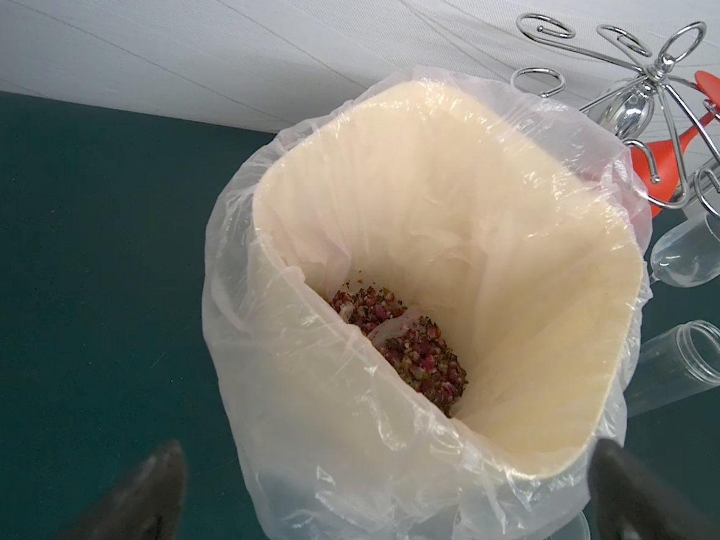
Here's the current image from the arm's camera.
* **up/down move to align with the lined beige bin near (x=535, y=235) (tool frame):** Down: 1.8 inches.
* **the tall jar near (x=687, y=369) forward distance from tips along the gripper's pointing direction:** 8.4 inches.
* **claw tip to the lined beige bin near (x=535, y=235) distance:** 9.3 inches.
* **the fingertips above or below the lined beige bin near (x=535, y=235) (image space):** Below.
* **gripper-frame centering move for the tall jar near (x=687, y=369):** Right: 10.7 inches, then down: 7.0 inches.
